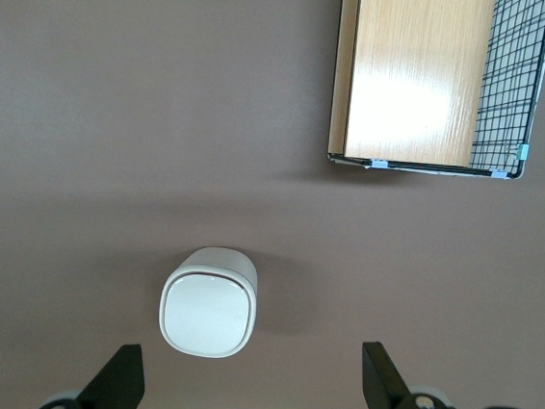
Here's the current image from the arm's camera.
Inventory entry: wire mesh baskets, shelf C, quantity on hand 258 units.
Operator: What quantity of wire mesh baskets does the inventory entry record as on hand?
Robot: 258 units.
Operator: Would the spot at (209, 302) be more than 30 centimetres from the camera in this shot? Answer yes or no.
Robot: Yes
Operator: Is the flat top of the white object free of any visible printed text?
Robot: Yes, no printed text is visible on its top.
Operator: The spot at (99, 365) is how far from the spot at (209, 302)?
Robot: About 32.4 centimetres
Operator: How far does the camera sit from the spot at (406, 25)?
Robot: About 43.7 centimetres
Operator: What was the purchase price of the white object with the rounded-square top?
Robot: The photo cannot show its price.
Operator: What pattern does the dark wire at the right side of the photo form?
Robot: The dark wire forms a grid of small openings.
